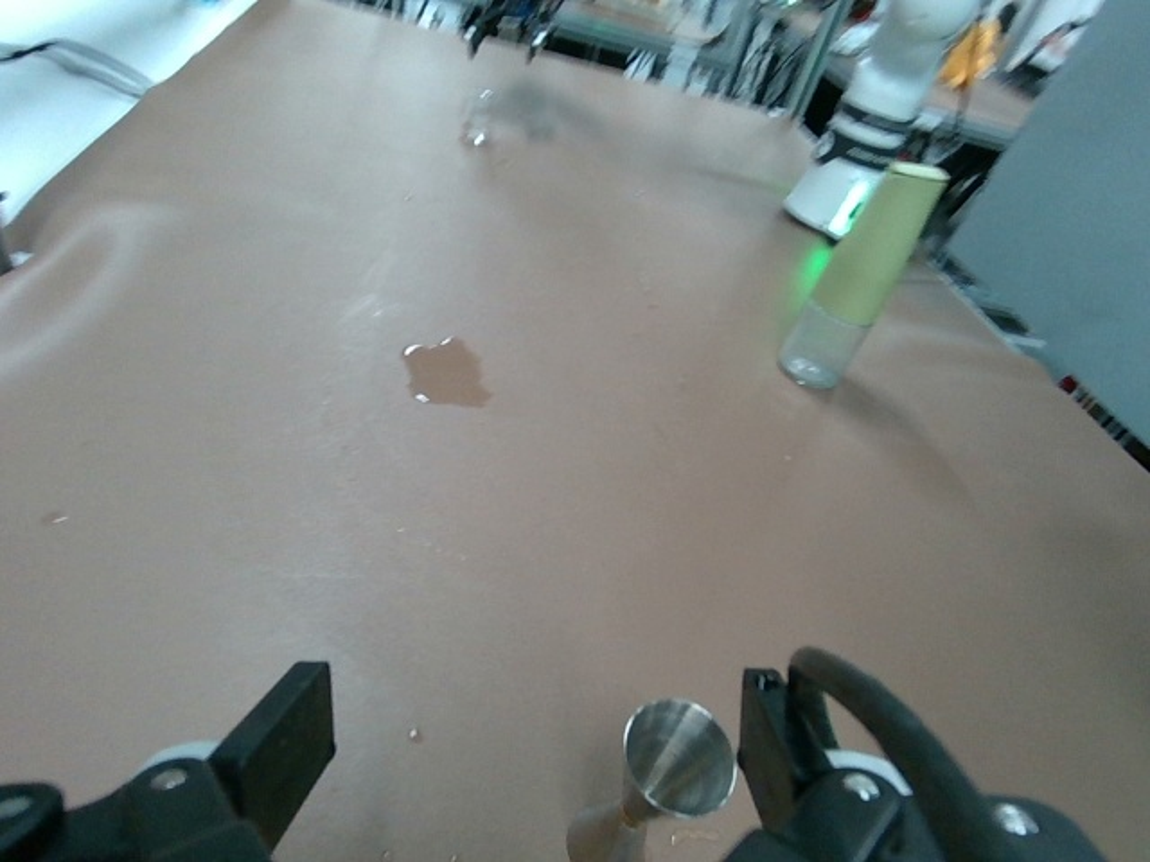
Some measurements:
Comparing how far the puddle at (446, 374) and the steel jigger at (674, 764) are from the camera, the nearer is the steel jigger.
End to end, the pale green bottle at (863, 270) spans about 240 millimeters.
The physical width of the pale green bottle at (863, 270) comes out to 69 millimeters.
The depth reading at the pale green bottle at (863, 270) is 675 millimeters.
